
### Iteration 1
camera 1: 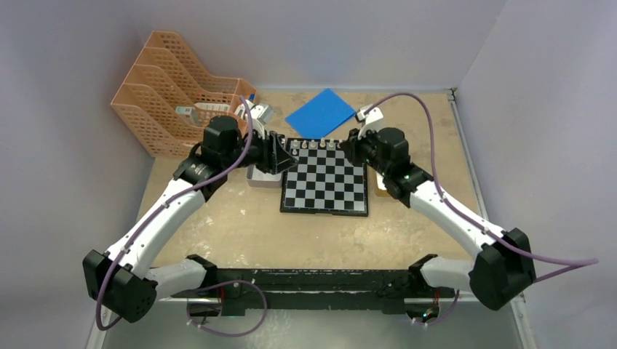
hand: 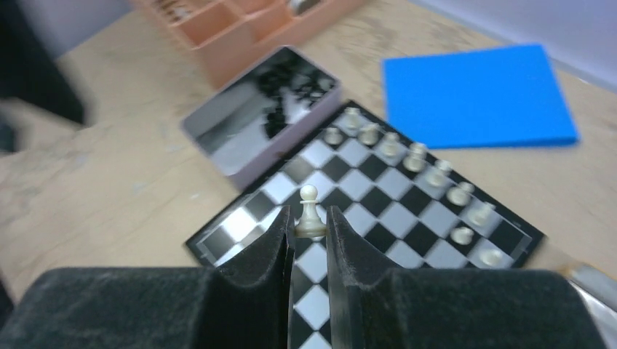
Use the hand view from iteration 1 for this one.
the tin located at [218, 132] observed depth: 44.5 centimetres

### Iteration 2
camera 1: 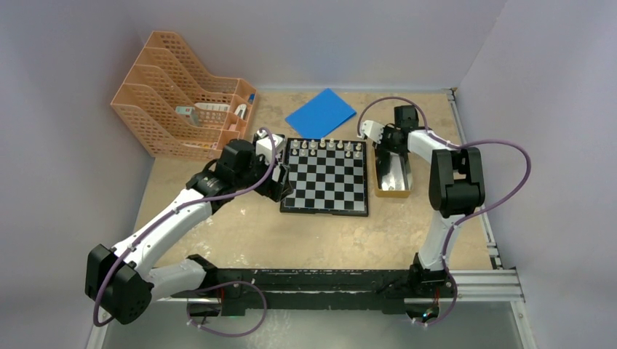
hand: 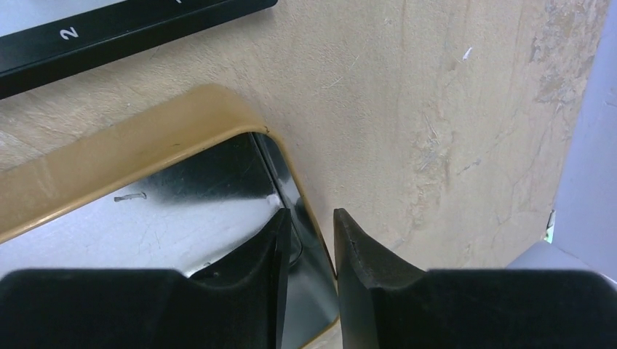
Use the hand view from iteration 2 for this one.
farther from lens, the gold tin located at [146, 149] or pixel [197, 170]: pixel [197, 170]
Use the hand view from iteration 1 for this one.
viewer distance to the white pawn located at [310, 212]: 14.3 centimetres
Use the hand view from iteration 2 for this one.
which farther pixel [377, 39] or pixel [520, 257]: pixel [520, 257]
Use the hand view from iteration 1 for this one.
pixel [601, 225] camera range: 34.3 centimetres
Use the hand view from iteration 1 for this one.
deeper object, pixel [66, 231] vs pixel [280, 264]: pixel [66, 231]
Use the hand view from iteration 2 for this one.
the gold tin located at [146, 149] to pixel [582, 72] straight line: 32.0 centimetres
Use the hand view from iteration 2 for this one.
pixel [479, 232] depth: 29.8 centimetres
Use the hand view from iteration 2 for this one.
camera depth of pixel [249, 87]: 13.1 centimetres
